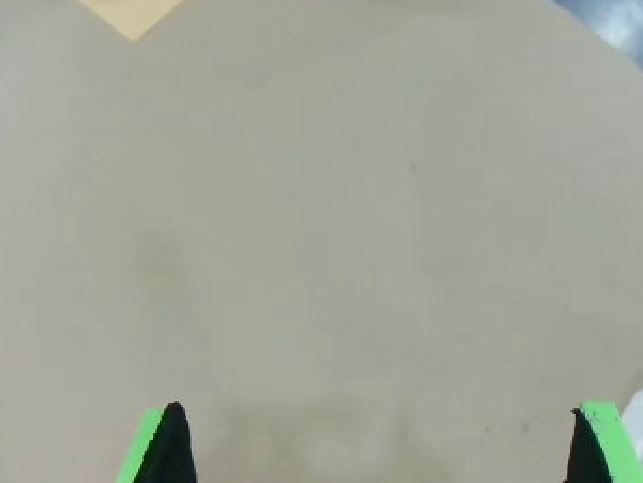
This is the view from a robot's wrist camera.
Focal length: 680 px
- the point at x=109, y=49 depth: 481 millimetres
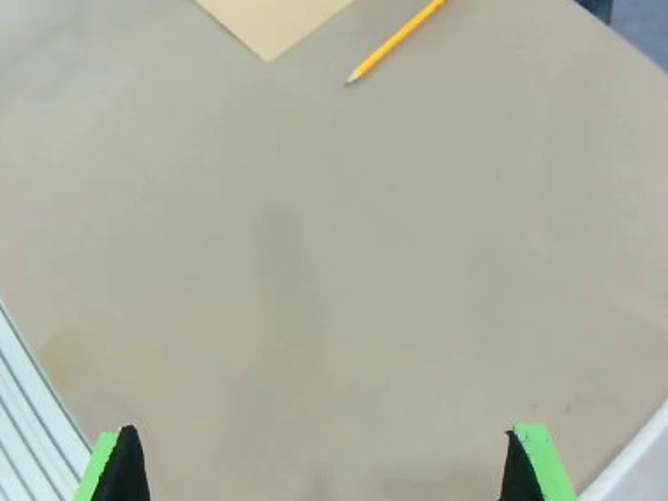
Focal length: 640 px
- the point at x=616, y=246 depth: 482 millimetres
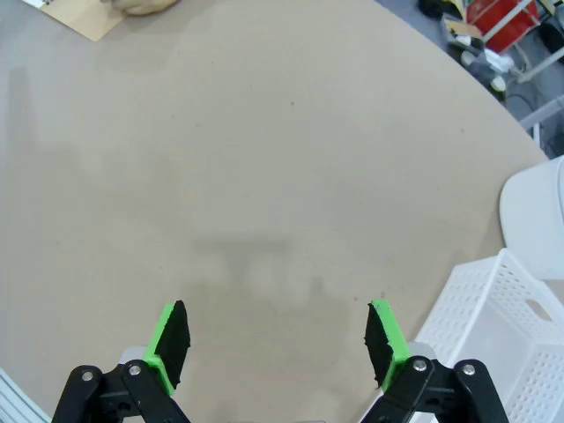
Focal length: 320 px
- the notebook at x=76, y=18 depth: 266 millimetres
